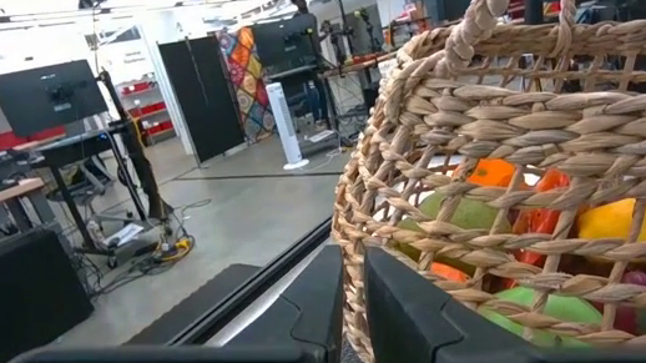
the surface at (222, 105) z distance from camera ... 17.0 feet
closer to camera (the surface at (420, 309) vs the surface at (322, 142)) ... the surface at (420, 309)
the surface at (124, 144) depth estimate ... 9.7 feet
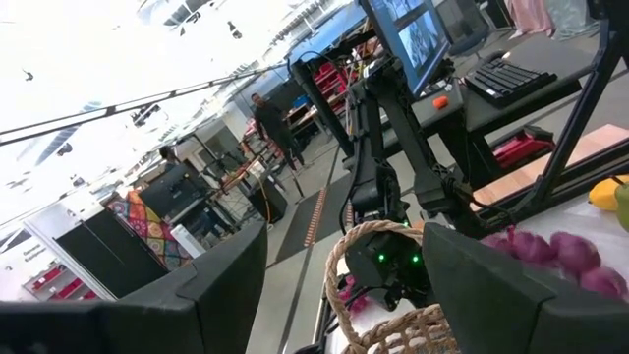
the surface at (159, 290) z distance from camera ... 0.2 feet
closer to camera (the surface at (356, 272) vs the surface at (147, 147)) ... the surface at (356, 272)
the surface at (467, 21) depth estimate ... 13.8 feet
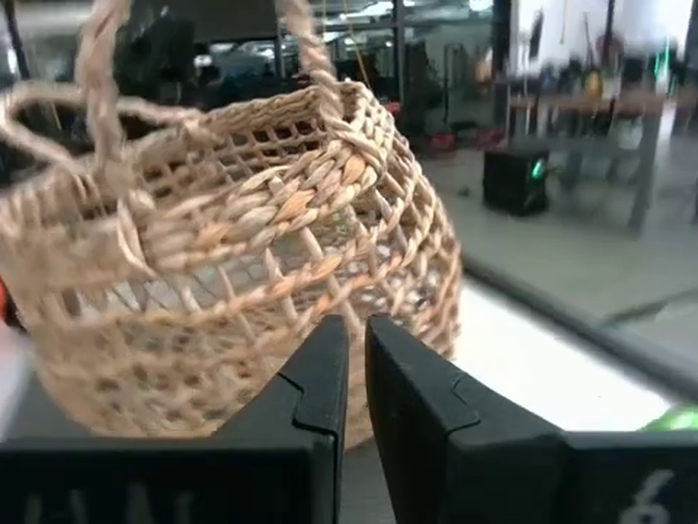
the surface at (102, 293) z distance from camera ... 0.7 feet
closer to camera (the surface at (314, 246) vs the surface at (546, 187)) ... the surface at (314, 246)
the surface at (682, 382) depth estimate ... 1.2 feet
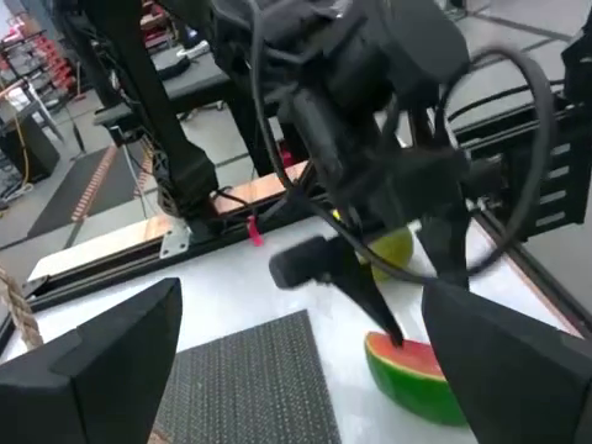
the surface at (54, 205) z distance from camera ... 10.4 feet
closer to camera (the surface at (80, 215) vs the surface at (560, 191)) ... the surface at (560, 191)
the surface at (250, 354) depth estimate ... 1.4 feet
